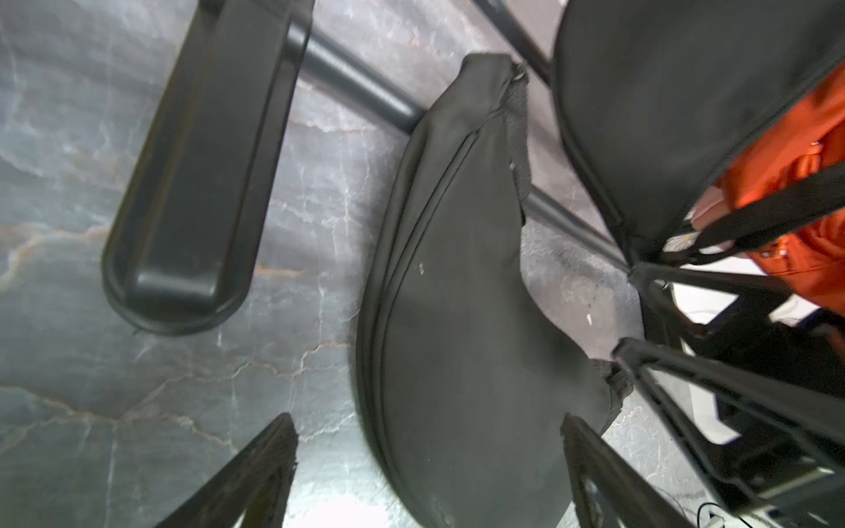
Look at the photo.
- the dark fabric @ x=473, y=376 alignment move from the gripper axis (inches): right 1.0, then down 1.6
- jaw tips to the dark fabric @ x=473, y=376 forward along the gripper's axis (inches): 2.3
